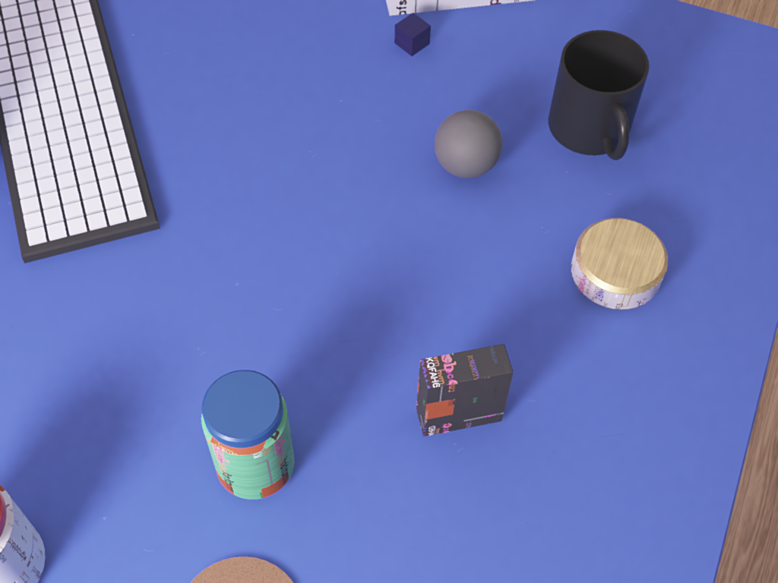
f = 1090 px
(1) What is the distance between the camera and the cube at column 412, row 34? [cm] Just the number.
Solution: 115
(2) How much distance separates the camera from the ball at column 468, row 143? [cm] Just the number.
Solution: 103
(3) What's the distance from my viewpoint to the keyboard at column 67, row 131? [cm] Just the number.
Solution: 109
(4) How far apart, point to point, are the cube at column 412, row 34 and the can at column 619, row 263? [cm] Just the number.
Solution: 35
